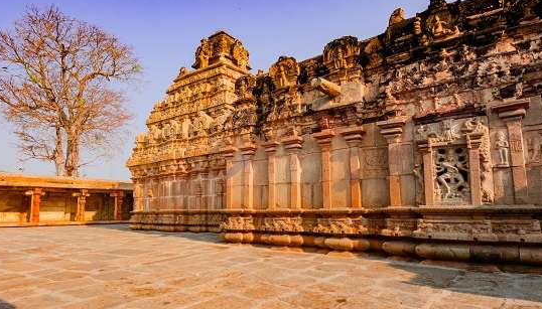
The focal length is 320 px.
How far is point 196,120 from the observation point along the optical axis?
16825 millimetres

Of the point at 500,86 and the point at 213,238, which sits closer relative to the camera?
the point at 500,86

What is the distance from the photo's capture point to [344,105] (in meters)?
7.91

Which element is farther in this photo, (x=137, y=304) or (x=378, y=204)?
(x=378, y=204)

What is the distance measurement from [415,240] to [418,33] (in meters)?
4.35

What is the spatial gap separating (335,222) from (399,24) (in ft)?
15.6

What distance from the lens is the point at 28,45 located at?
21.6m

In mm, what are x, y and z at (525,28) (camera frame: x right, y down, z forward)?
(4549, -2247, 6305)

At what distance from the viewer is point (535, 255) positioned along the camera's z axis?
5.26m

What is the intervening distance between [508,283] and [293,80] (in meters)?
6.65

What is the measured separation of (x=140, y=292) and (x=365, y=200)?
505cm

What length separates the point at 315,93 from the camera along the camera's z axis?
343 inches

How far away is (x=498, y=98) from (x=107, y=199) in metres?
26.2

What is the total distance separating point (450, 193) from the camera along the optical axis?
6.18m

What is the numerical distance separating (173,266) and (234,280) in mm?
1628

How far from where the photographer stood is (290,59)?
9470 mm

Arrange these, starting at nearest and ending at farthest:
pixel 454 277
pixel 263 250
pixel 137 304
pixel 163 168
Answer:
pixel 137 304, pixel 454 277, pixel 263 250, pixel 163 168

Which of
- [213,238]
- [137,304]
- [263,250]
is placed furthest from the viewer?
[213,238]

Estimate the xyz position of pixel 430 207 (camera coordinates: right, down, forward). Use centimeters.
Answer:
(293, 100, 615)

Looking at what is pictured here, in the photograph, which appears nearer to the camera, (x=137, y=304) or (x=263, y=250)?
(x=137, y=304)

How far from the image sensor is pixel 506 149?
594cm

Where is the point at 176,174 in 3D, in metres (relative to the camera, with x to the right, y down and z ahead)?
(-4.71, 1.01, 15.65)

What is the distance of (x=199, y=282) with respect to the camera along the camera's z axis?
4523 mm
